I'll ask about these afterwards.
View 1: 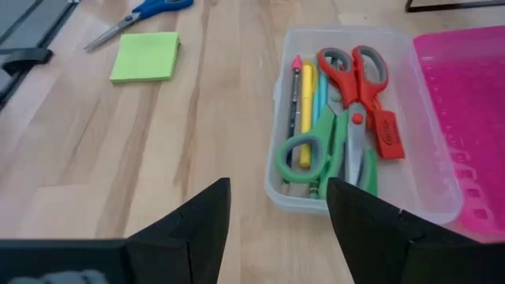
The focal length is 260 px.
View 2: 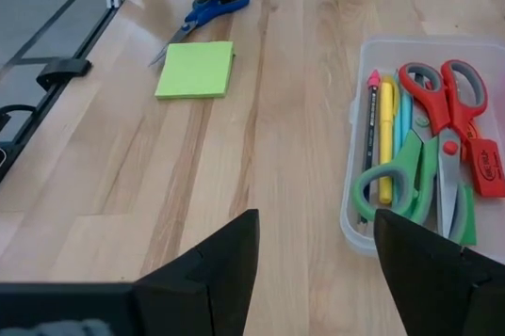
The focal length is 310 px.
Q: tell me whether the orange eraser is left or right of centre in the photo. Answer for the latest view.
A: right
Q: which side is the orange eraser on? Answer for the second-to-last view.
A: right
